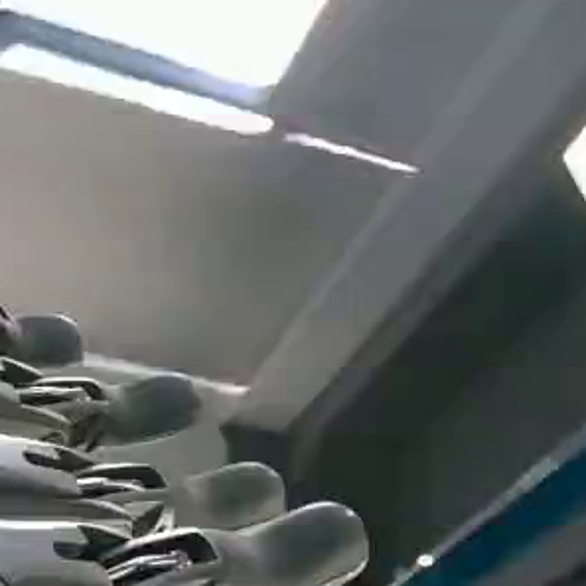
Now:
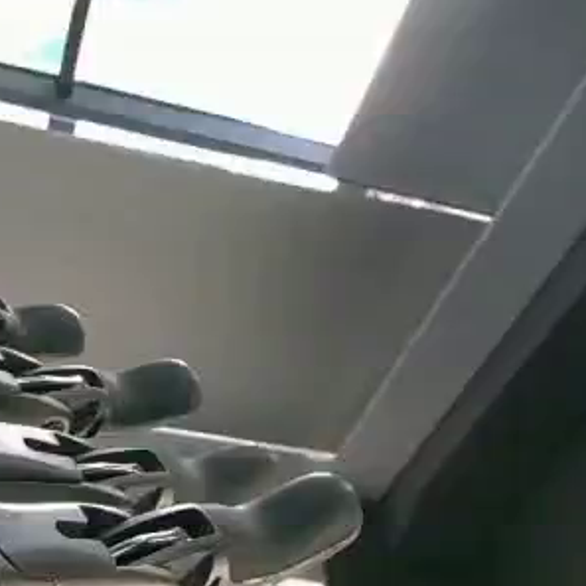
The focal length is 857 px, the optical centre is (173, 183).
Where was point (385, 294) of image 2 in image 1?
[303, 238]
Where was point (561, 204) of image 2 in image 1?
[474, 158]
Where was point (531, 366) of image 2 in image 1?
[436, 311]
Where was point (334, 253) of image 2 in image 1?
[255, 196]
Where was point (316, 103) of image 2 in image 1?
[245, 46]
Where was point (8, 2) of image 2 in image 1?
out of view
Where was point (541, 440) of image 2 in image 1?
[441, 382]
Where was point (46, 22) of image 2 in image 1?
out of view
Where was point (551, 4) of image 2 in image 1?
out of view
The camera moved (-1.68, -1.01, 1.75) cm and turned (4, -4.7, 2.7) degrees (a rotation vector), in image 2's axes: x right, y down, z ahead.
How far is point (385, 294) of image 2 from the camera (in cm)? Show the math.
Same point in image 1: (303, 238)
Lens distortion: small
With the camera's turn undone = (303, 238) rotated by (-4, 4.7, -2.7) degrees = (381, 292)
Parallax in x = 381 − 385 = -4 px, too small to triangulate
Depth by eye ≈ 303.6 cm
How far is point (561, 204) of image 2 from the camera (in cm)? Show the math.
Same point in image 1: (474, 158)
Lens distortion: small
With the camera's turn undone = (474, 158) rotated by (-4, 4.7, -2.7) degrees = (555, 202)
Parallax in x = 555 − 561 = -6 px, too small to triangulate
Depth by eye ≈ 280.1 cm
